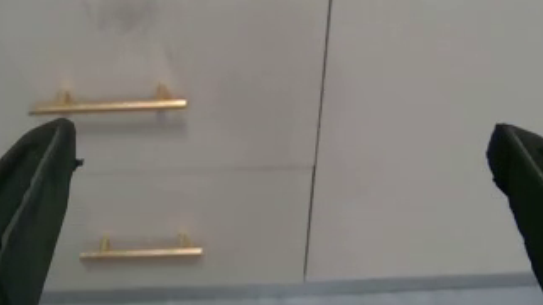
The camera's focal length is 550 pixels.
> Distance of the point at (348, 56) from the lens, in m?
I'd say 0.535 meters.
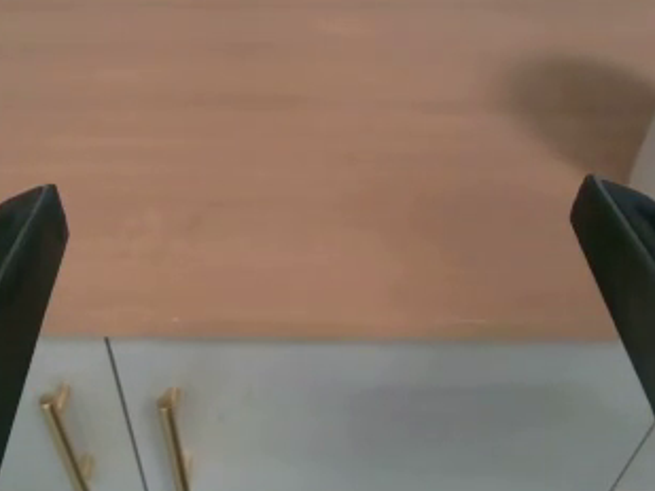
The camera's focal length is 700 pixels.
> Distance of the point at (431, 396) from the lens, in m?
I'd say 0.482 meters.
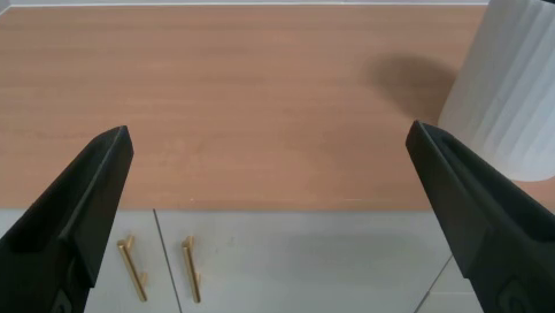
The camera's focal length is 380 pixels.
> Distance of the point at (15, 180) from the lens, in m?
I'd say 0.408 meters.
